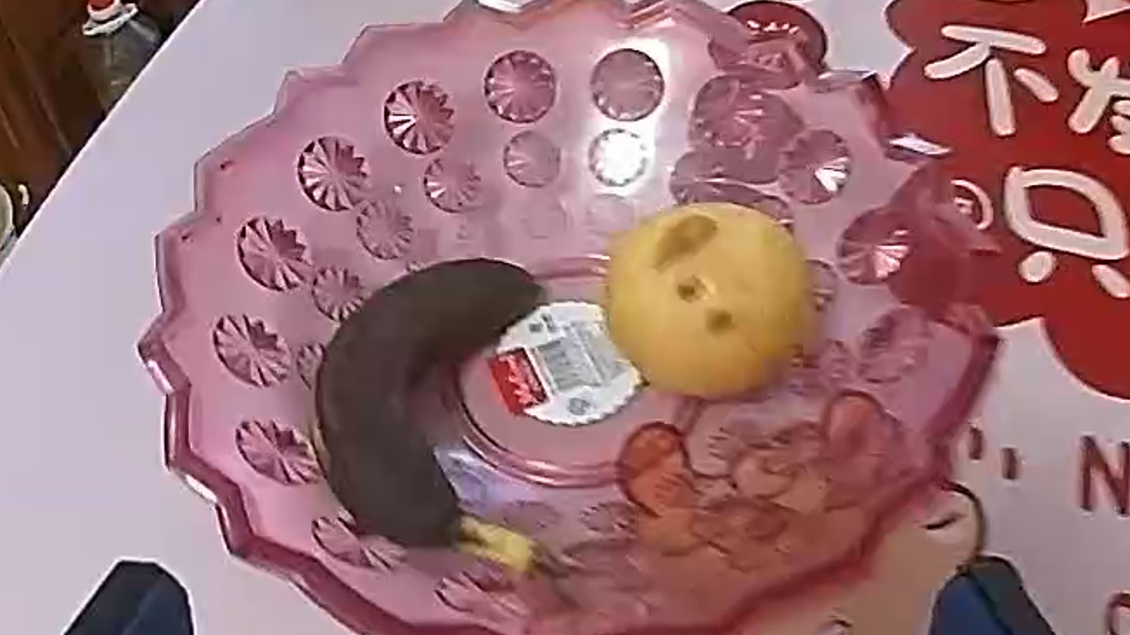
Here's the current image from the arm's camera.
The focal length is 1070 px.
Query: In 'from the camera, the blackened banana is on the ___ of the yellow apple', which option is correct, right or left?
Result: left
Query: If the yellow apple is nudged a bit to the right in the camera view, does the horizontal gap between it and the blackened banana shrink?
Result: no
